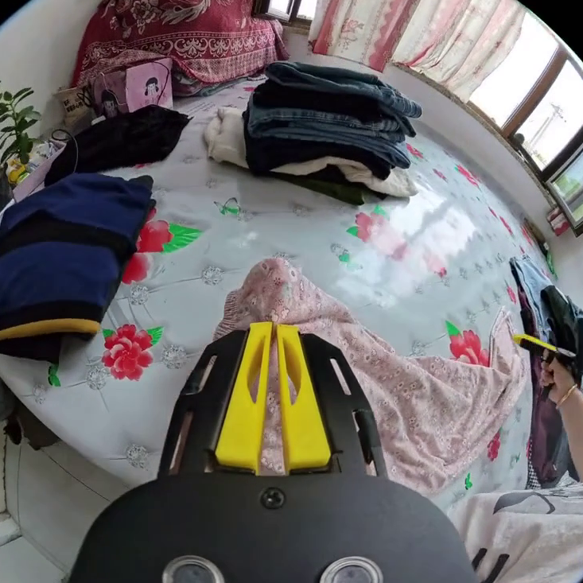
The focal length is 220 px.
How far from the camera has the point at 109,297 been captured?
0.239 metres

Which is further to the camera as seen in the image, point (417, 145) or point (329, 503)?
point (417, 145)

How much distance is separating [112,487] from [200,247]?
38.1cm

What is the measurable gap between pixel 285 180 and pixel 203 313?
35.5cm

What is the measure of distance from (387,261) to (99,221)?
0.517 meters

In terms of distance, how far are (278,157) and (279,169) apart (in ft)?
0.106

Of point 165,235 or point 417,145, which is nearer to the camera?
point 165,235

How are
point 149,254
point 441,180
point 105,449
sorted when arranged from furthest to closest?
point 441,180
point 149,254
point 105,449

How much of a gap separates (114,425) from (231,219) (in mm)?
373

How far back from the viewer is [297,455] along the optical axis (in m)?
0.056

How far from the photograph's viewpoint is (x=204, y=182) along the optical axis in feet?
1.384

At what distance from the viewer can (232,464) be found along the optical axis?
5.3cm

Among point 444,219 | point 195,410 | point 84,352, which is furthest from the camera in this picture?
point 444,219

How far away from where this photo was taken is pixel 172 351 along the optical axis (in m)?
0.262

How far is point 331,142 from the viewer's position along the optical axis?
1.318 ft

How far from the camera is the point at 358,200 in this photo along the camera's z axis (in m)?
0.494

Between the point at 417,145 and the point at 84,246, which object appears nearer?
the point at 84,246

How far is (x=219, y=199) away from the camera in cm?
40.8

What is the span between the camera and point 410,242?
1.653 ft

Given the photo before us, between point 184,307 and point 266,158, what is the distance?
1.077 feet

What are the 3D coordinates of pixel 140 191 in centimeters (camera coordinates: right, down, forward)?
(-25.6, -18.4, 31.9)

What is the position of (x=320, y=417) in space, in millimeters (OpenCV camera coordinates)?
(10, 43, 68)

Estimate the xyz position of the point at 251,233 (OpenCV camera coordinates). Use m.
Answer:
(-0.069, -0.103, 0.385)
